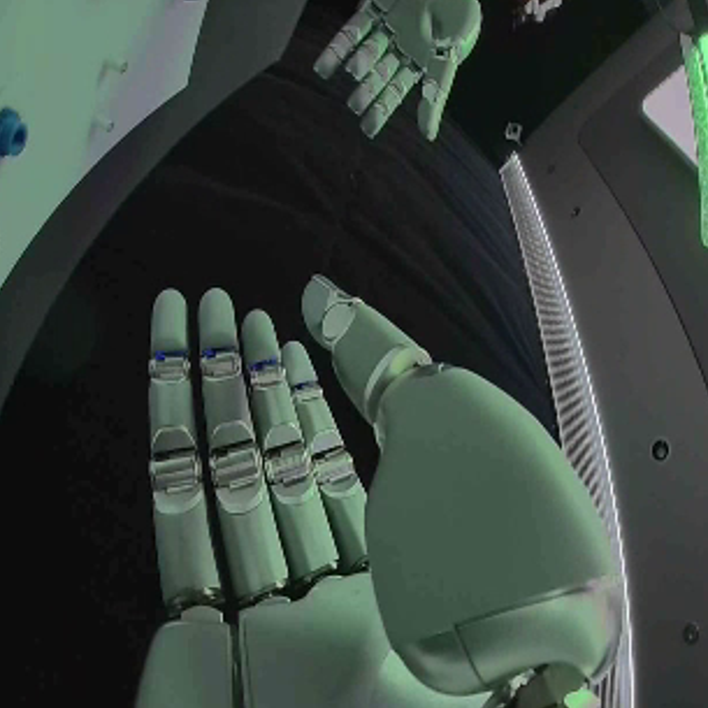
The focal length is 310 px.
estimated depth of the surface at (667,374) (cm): 97.1
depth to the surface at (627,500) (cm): 98.5
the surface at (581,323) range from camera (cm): 151.9
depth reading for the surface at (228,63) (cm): 41.5
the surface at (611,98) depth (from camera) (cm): 162.2
